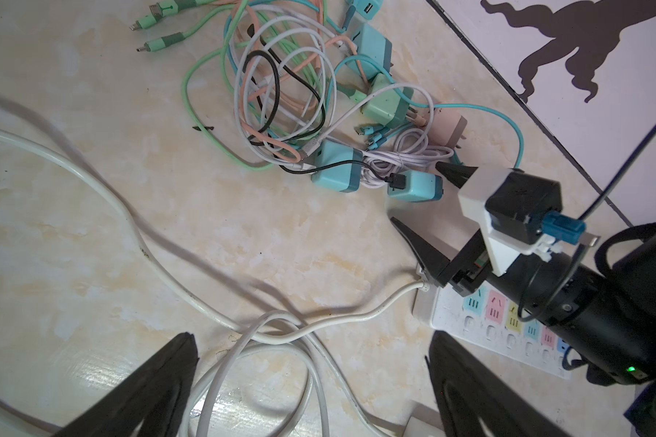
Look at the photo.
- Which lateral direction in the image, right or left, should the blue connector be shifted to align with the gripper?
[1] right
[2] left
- 2
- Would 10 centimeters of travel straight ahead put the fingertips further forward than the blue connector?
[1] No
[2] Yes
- 2
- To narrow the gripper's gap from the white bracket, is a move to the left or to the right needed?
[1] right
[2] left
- 1
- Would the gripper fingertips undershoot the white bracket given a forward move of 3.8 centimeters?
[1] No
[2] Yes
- 2
